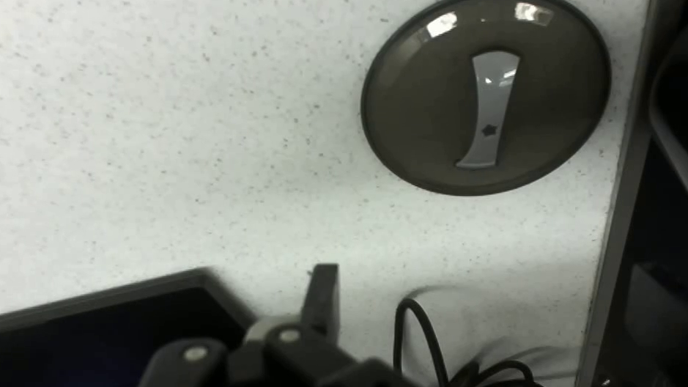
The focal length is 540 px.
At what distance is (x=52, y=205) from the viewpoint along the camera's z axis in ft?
1.011

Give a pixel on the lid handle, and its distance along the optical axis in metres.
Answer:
(494,94), 0.227 metres

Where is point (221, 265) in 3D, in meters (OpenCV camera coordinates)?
(-0.077, 0.046, 0.345)

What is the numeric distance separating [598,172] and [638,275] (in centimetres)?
14.4

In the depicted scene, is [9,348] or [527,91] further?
[9,348]

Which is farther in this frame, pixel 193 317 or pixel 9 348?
pixel 9 348

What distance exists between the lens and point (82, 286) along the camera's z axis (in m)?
0.362

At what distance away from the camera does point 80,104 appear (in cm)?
25.9

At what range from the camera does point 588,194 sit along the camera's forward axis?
0.951ft

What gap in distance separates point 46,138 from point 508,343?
0.334 metres

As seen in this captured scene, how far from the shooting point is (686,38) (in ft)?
0.690

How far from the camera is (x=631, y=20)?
21.9 centimetres

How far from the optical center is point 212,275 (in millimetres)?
352

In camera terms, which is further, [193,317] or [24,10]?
[193,317]

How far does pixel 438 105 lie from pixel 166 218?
0.168m

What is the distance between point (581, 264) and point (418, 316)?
110mm

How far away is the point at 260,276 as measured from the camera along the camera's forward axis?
1.154ft

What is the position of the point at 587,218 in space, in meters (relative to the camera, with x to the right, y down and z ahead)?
(0.142, 0.015, 0.304)
